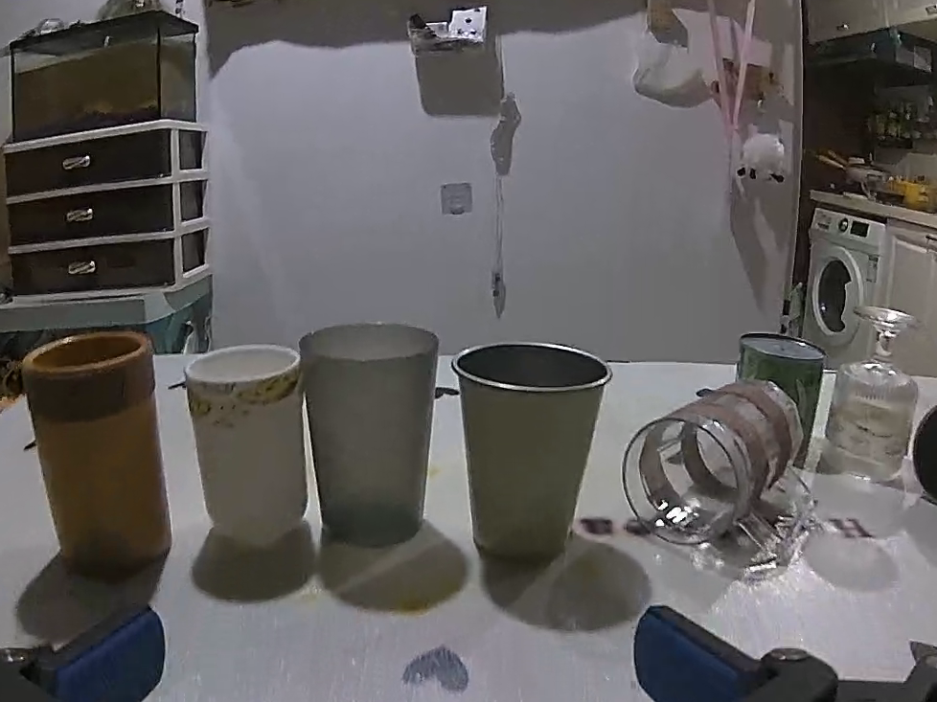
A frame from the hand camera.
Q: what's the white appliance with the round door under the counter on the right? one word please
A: washer
Q: Next: overall length of the white paper cup at 248,456. In centimeters, please. A rough figure will do.
A: 11
Q: What's your best estimate of how long the metal cup at 531,450 is in centimeters? A rough figure will do.
A: 12
Q: Looking at the white paper cup at 248,456, how wide is it in centimeters? A rough figure will do.
A: 6
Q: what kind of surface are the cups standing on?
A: they're standing on a white tabletop.
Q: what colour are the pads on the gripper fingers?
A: dark blue
Q: How wide should I open the fingers to get around the metal cup at 531,450 in centimeters? A rough figure will do.
A: 6
